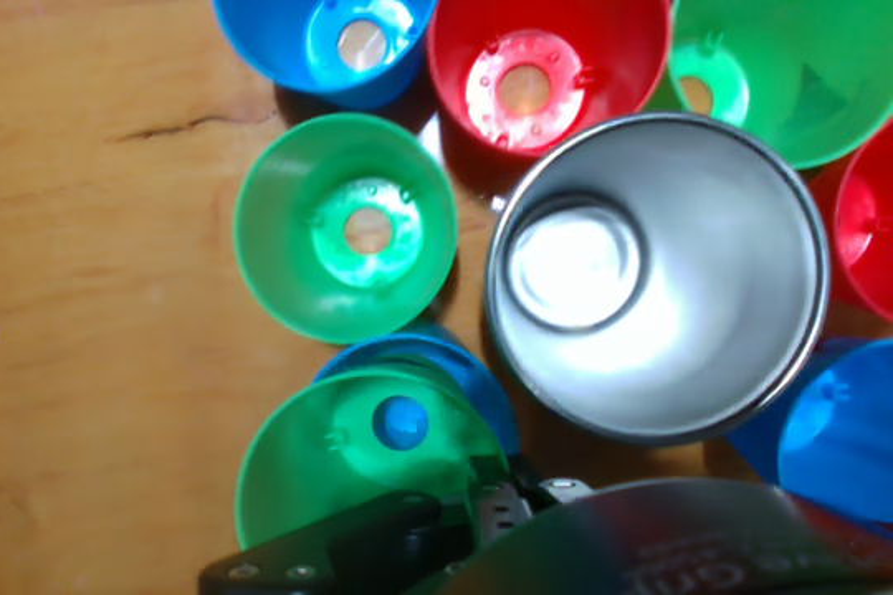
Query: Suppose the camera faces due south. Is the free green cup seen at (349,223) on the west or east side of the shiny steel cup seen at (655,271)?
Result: east
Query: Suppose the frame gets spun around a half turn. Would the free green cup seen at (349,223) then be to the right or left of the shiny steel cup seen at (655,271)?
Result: right
